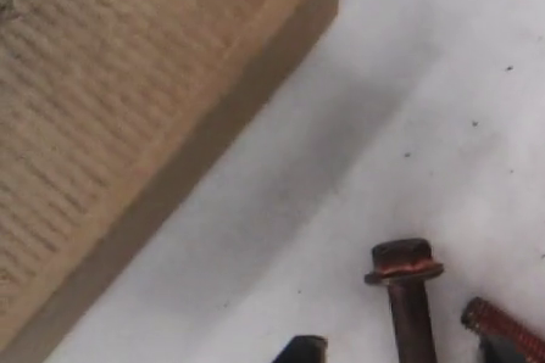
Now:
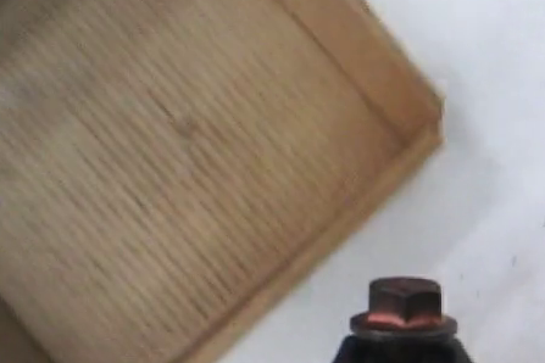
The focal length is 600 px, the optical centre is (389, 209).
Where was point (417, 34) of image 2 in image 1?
out of view
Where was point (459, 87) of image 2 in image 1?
out of view
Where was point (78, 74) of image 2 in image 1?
out of view
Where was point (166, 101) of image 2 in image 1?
out of view
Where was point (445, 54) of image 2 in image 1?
out of view
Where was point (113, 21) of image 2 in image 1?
out of view
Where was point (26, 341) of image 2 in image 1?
out of view
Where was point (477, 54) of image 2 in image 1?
out of view
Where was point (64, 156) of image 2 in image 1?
out of view
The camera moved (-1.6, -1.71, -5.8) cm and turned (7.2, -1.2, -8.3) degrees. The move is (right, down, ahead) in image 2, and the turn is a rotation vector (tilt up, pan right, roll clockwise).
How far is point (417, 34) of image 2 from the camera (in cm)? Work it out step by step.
In image 1: out of view, so can't triangulate
Depth ≈ 22.5 cm
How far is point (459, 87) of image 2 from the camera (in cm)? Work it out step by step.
In image 1: out of view, so can't triangulate
Depth ≈ 22.5 cm
